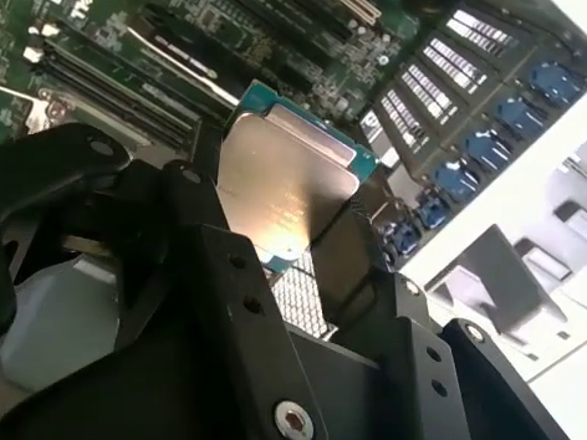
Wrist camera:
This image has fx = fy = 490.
The depth gap between point <146, 430> and the farther point <562, 6> is 118 mm.
Point <80, 82> is at a depth of 322 mm.
Going straight from point <146, 430> to point <459, 117> covers 226 mm.
The vector from point <537, 96> to point <463, 216> has a length of 65 mm.
From the viewpoint of this photo, point <383, 421> is 81 mm away.
